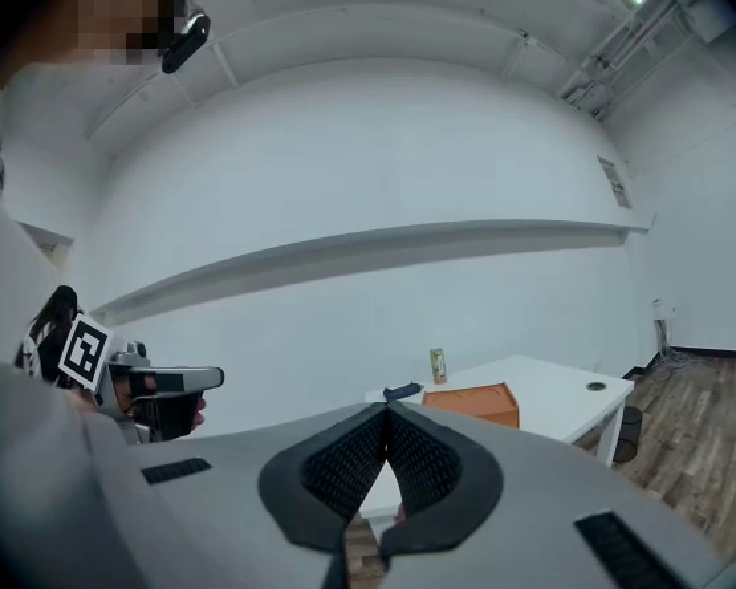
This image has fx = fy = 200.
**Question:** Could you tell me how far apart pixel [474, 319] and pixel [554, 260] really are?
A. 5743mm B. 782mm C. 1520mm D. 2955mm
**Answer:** B

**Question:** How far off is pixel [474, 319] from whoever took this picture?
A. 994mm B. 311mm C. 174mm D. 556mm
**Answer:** A

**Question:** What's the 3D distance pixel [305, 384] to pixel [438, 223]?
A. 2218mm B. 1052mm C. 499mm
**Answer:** B

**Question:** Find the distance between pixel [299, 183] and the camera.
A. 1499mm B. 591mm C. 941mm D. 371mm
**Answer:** C

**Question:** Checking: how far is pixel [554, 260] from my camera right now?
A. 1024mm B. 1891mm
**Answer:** A

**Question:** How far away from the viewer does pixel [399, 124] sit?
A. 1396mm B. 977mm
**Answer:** B

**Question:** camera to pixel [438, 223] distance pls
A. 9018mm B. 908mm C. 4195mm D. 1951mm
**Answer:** B

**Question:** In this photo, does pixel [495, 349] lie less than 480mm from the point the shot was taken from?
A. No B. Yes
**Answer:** A

